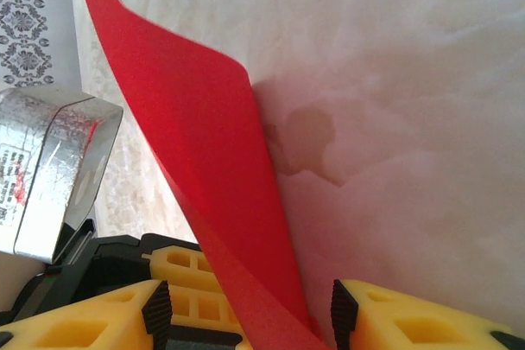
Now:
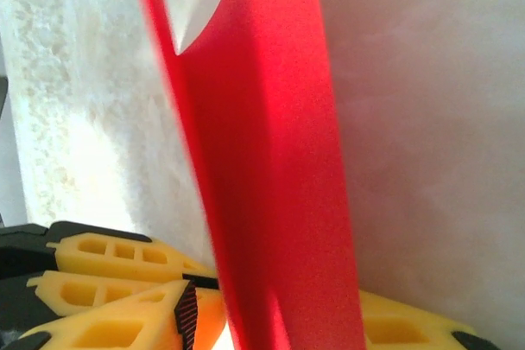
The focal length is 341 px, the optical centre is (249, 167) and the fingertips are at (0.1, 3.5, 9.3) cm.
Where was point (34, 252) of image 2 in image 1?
[132, 262]
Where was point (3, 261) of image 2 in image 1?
[108, 269]
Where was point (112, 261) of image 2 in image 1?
[197, 274]
